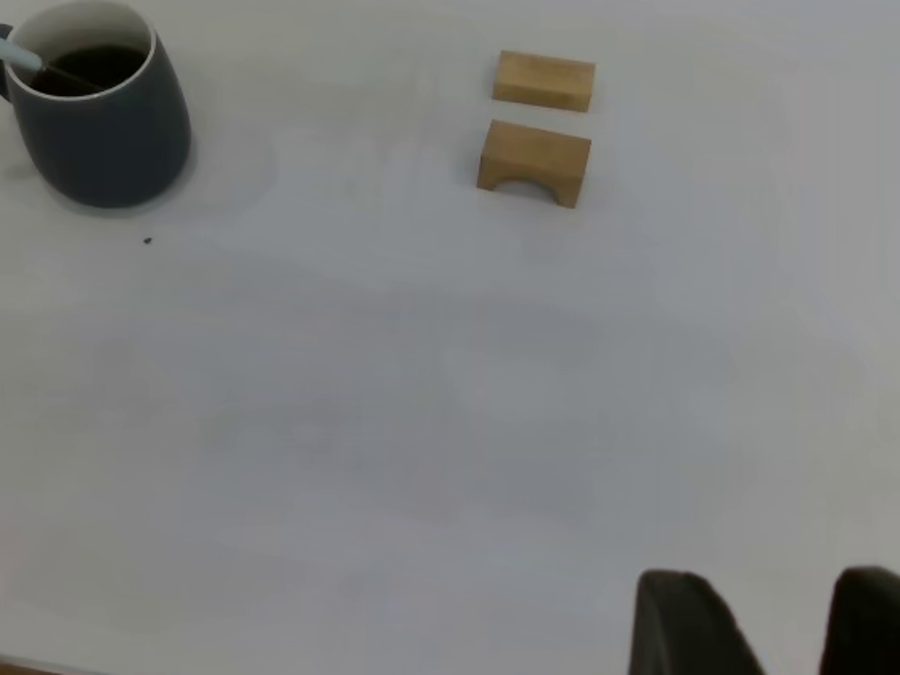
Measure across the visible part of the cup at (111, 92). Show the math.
Physical size ≈ 8.8 cm
Edges: (22, 137), (169, 63)
Apparent size = √((169 − 22)² + (137 − 63)²) = 165 px
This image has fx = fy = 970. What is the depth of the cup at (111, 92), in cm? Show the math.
Depth = focal length × physical size / apparent size = 970 × 8.8 / 165 = 51.7 cm
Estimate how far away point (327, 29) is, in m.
0.647
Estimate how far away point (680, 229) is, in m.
0.572
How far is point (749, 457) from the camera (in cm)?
50.2
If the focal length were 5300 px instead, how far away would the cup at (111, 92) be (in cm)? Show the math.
Depth = focal length × physical size / apparent size = 5300 × 8.8 / 165 = 282.7 cm
